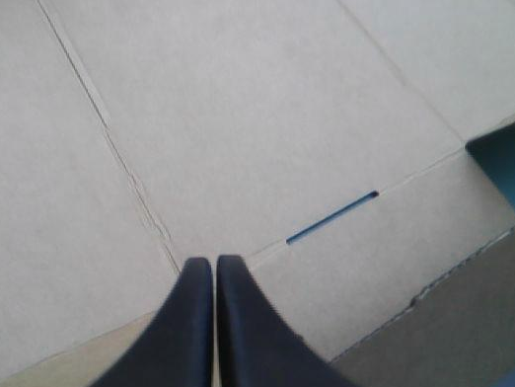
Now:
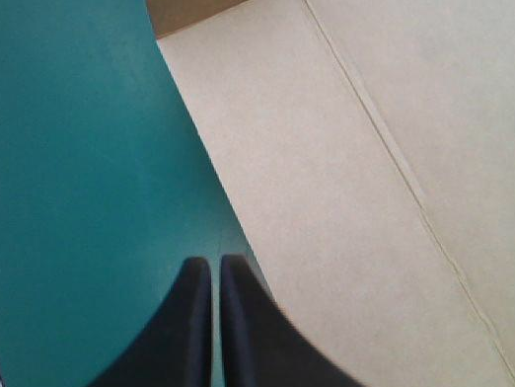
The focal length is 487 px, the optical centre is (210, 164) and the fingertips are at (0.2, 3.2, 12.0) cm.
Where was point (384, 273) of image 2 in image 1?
[64, 190]
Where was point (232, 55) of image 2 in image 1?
out of view
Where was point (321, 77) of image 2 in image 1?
[22, 16]
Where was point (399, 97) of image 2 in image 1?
[92, 36]
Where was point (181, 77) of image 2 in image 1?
out of view
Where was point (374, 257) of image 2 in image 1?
[57, 176]
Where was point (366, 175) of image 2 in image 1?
[57, 99]
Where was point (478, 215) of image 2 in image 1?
[154, 132]
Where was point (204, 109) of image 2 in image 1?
out of view
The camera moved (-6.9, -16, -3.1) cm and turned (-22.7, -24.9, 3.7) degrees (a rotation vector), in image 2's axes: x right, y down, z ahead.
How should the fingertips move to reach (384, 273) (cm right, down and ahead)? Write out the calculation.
Same point in image 1: (64, 190)
Lens distortion: small
With the camera's turn undone = (64, 190) rotated by (22.7, 24.9, -3.7) degrees = (276, -8)
Shift in y = -8 - 273 = -281 px
Pixels from centre = -8 - 164 = -172 px
Depth = (focal length * move down - pixels from centre * move ahead) / shift = (487 * (-16) - (-172) * (-3.1)) / (-281) = (-7792 - 533.2) / (-281) = -8325.2 / (-281) = 29.6 cm
Right of the camera = (x - centre x) * depth / focal length = (384 - 210) * 29.6 / 487 = 10.6 cm
Down from the camera = (y - centre y) * depth / focal length = (273 - 164) * 29.6 / 487 = 6.6 cm
Offset = (right, down, depth) - fingertips = (10.6, 6.6, 29.6) - (0.2, 3.2, 12.0) = (10.4, 3.4, 17.6) cm
Would closing now pinch that exact spot? no
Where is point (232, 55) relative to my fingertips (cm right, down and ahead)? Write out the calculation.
Same point in image 1: out of view, so can't triangulate
Depth ~ 32.6 cm
Right of the camera = (x - centre x) * depth / focal length = (232 - 210) * 32.6 / 487 = 1.5 cm
Down from the camera = (y - centre y) * depth / focal length = (55 - 164) * 32.6 / 487 = -7.3 cm
Offset = (right, down, depth) - fingertips = (1.5, -7.3, 32.6) - (0.2, 3.2, 12.0) = (1.3, -10.5, 20.6) cm
Would closing now pinch that exact spot? no
